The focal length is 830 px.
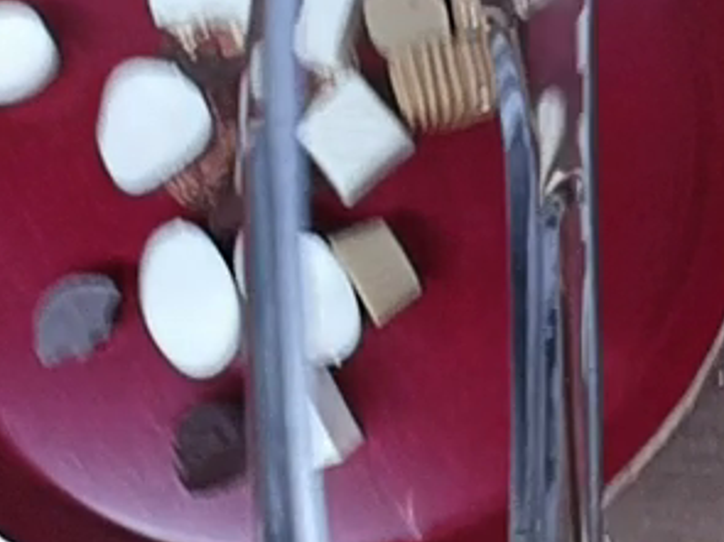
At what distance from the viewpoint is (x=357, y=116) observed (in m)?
0.23

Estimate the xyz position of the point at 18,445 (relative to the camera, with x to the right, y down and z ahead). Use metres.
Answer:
(-0.109, 0.057, 0.248)

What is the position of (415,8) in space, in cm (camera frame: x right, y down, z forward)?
(1.5, -7.3, 22.3)

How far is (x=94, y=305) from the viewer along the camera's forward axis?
0.23 metres

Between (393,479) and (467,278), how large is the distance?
0.205ft

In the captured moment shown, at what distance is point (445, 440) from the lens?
238 mm

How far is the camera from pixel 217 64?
24.2cm

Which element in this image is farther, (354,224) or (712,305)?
(354,224)

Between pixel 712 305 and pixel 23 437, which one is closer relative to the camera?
pixel 712 305

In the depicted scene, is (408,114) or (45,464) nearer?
(408,114)

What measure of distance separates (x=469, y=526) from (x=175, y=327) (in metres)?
0.10

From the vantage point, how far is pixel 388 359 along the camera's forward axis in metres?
0.24

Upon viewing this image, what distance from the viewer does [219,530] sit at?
24.2cm

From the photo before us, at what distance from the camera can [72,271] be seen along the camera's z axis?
0.25 metres

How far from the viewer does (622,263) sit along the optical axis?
23.4cm

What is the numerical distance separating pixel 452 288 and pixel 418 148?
42mm

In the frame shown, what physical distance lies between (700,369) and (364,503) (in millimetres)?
102

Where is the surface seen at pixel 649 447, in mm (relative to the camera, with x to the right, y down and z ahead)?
(74, 48, 207)

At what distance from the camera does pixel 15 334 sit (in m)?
0.25

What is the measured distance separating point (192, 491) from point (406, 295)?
8.2 cm

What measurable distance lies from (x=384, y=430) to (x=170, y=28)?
0.451ft
